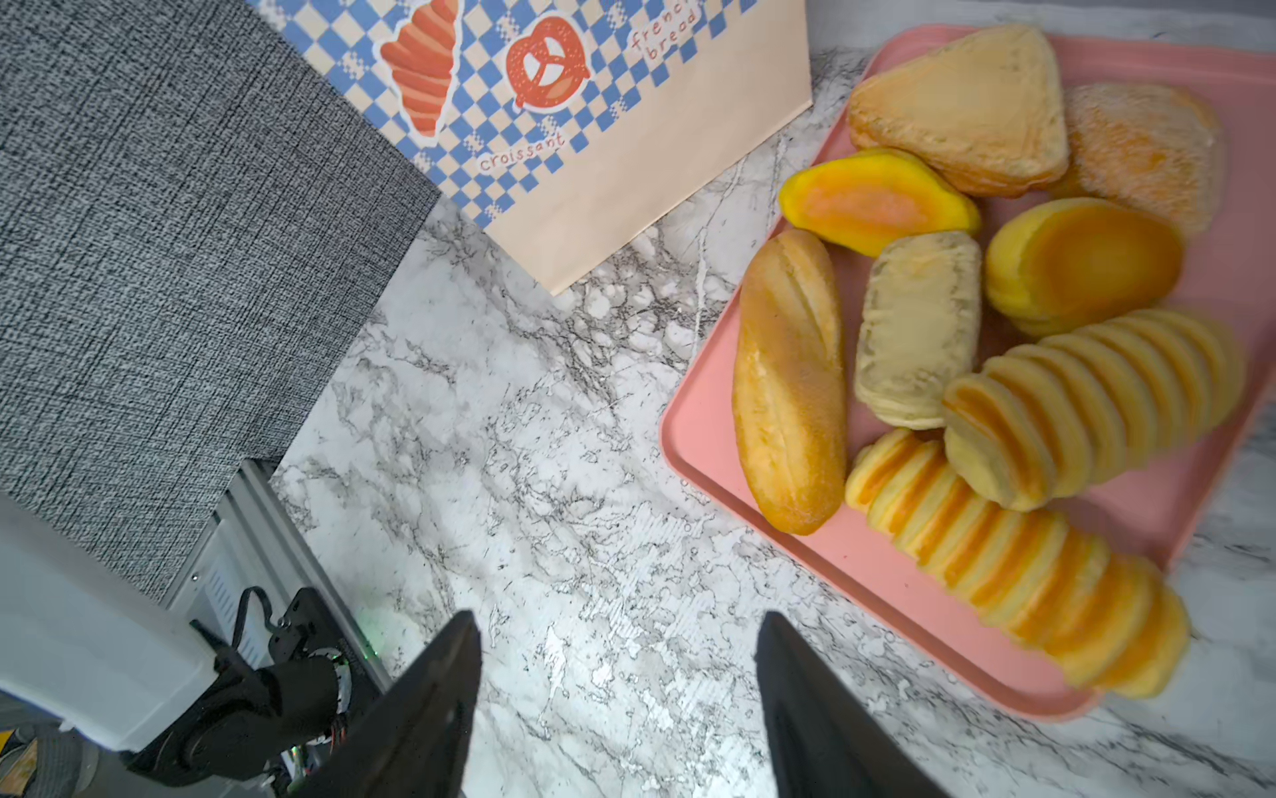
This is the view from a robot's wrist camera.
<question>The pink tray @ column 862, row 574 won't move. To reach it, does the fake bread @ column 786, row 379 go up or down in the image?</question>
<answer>down</answer>
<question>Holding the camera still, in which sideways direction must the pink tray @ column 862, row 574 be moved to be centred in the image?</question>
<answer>left</answer>
